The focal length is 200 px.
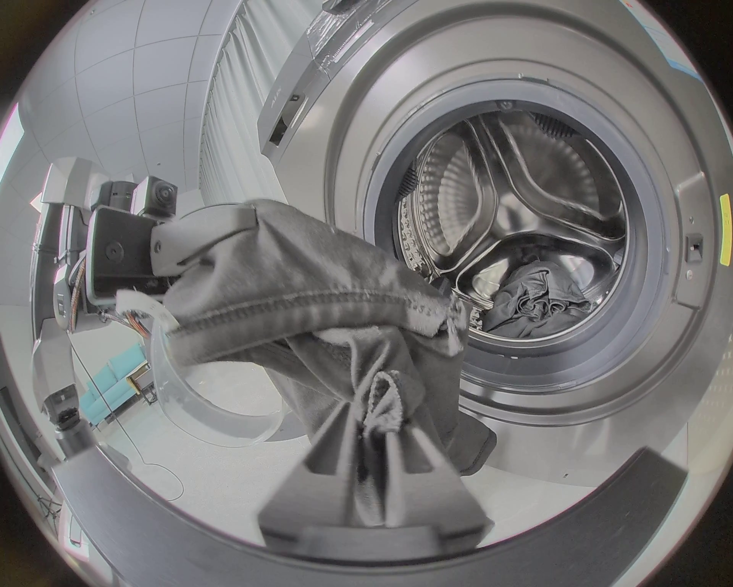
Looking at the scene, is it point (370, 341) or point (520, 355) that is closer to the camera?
point (370, 341)

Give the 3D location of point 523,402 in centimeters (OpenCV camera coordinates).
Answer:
(20.8, 14.7, 20.1)

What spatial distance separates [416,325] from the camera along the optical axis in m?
0.087

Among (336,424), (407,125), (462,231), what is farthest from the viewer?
(462,231)

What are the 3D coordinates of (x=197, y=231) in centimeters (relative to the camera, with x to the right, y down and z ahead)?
(-8.6, -3.2, 7.9)

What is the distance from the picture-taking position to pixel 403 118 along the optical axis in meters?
0.150

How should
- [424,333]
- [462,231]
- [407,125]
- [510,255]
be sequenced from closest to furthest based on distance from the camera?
[424,333] < [407,125] < [510,255] < [462,231]

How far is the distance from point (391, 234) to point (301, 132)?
204mm

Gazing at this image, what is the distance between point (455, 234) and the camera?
476mm

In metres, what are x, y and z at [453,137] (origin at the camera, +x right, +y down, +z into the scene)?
(0.198, -0.358, 0.360)

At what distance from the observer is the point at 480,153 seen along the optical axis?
33.5 centimetres

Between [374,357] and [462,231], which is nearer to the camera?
[374,357]

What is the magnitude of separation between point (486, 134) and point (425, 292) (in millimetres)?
455

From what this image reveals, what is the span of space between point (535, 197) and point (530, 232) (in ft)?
0.250

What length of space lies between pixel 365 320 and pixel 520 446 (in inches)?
15.18

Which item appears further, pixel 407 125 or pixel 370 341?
pixel 407 125

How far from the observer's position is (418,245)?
0.537m

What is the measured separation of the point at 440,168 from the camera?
1.410 feet

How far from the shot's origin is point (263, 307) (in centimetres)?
6.7

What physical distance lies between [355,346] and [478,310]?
20.24 inches

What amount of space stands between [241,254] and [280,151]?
326 millimetres

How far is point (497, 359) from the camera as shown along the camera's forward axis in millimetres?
246

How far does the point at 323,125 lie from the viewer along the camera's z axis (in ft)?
0.664
